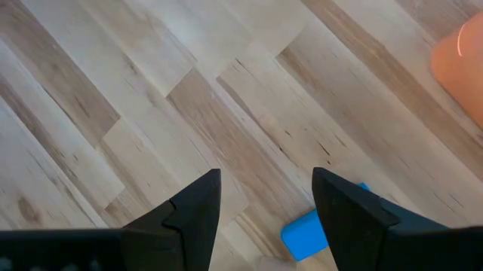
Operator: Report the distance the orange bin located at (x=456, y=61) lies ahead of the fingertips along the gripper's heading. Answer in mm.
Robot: ~45 millimetres
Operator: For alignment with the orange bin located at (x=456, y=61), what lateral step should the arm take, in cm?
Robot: 10.6 centimetres to the right
